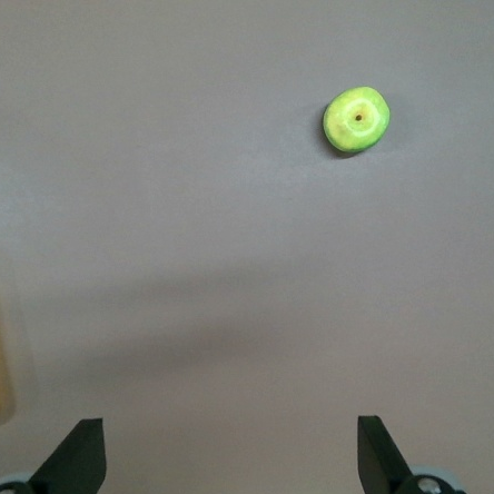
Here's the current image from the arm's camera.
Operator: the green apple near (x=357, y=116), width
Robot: approximately 8.0 cm
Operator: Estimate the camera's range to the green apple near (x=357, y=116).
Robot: approximately 53.0 cm
